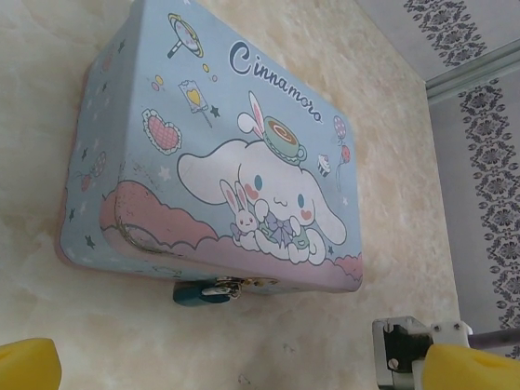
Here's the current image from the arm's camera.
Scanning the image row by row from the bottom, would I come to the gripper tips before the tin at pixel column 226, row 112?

Yes.

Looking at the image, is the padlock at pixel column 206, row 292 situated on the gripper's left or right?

Left.

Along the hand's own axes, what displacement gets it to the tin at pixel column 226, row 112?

Left: 8 millimetres; up: 44 millimetres; forward: 116 millimetres.

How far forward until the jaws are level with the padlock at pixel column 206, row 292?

98 millimetres.

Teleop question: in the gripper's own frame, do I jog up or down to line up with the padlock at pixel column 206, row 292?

Down.

